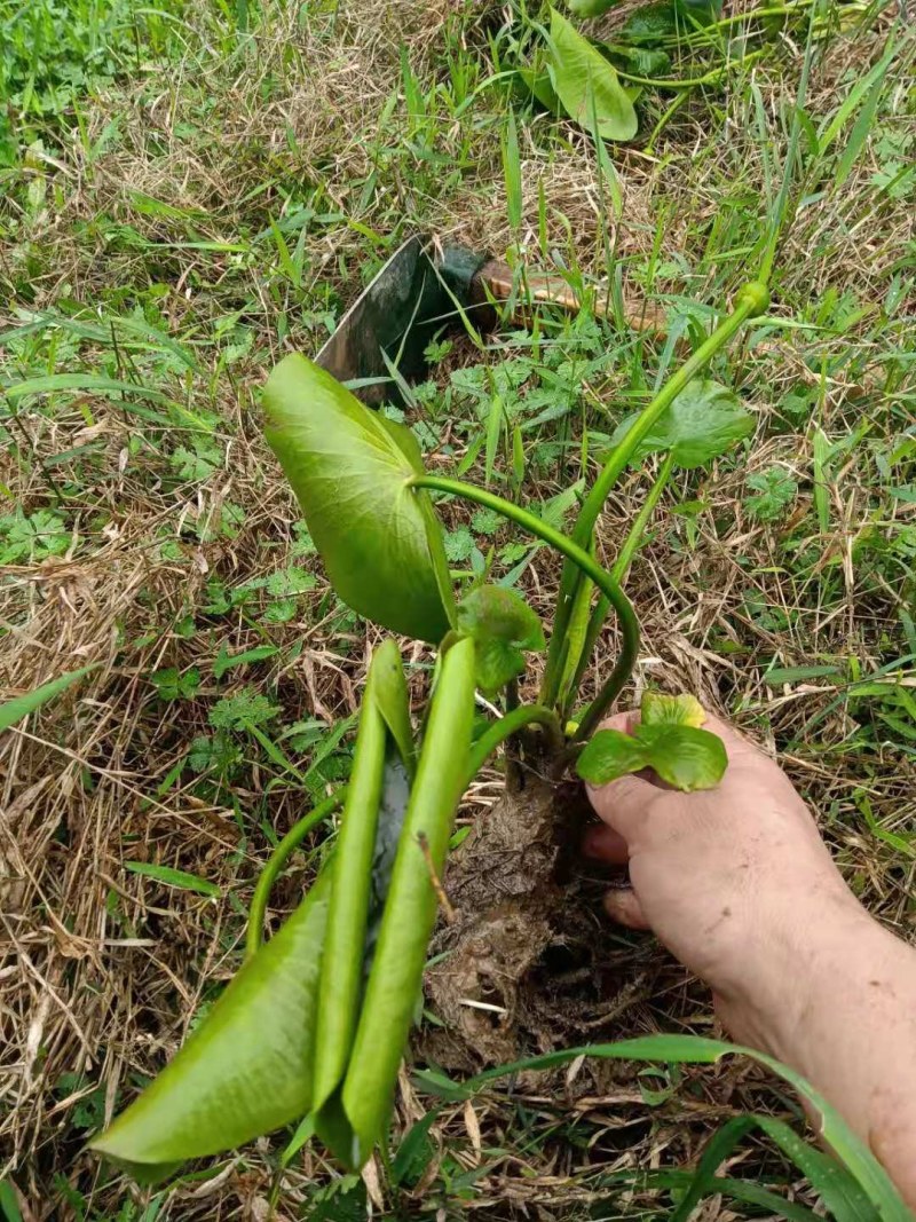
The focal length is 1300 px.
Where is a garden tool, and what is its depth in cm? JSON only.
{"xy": [434, 310], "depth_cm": 109.0}
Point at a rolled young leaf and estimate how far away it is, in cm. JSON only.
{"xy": [408, 907], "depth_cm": 46.8}
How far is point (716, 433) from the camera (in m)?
0.668
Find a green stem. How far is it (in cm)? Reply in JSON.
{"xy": [621, 460], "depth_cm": 61.2}
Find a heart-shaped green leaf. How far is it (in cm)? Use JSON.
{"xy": [235, 1059], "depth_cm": 47.2}
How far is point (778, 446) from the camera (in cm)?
90.9
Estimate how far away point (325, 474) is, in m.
0.597
